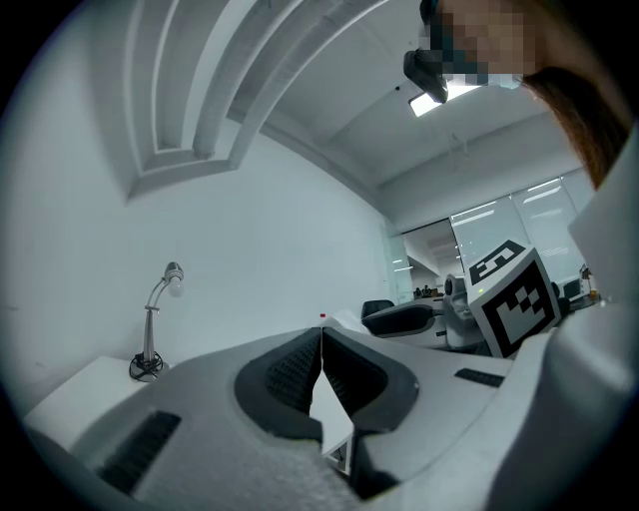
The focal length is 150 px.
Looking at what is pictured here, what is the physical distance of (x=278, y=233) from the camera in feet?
3.09

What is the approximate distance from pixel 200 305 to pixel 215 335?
0.507ft

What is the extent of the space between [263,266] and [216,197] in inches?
18.99

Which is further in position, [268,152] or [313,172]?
[313,172]

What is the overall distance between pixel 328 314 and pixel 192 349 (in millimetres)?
847

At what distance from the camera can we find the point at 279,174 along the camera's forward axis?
42.08 inches

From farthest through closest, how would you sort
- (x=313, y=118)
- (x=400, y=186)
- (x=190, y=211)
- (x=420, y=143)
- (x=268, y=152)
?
(x=400, y=186)
(x=420, y=143)
(x=313, y=118)
(x=268, y=152)
(x=190, y=211)

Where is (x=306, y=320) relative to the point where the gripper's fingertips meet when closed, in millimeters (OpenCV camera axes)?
(-100, 371, 803)

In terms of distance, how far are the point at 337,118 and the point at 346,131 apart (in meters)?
0.30

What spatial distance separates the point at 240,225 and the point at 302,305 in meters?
0.61

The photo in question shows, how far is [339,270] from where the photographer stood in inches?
49.14

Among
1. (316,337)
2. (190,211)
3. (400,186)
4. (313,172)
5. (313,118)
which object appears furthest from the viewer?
(400,186)

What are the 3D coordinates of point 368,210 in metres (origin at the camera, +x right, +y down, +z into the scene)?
(0.666, -0.611, 1.976)

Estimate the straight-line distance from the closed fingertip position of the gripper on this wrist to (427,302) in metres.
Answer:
0.14

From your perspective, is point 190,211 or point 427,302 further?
point 190,211

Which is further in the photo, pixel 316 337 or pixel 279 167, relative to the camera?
pixel 279 167

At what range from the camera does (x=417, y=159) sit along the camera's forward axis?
216.1 cm

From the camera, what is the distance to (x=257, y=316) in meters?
0.72

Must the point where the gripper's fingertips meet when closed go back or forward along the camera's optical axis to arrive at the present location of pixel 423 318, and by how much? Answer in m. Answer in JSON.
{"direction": "forward", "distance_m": 0.043}

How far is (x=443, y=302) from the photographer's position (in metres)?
0.14

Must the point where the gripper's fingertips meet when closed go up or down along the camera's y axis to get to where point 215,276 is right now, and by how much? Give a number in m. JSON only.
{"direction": "down", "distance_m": 0.055}

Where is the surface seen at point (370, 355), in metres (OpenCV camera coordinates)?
(0.025, 0.050, 0.064)

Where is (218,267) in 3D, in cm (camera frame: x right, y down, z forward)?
(-50.1, 6.7, 65.6)

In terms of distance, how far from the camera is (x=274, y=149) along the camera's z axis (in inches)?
43.39

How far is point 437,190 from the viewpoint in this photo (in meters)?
2.07

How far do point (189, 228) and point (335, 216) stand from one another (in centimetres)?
116.1

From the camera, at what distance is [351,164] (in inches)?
89.07
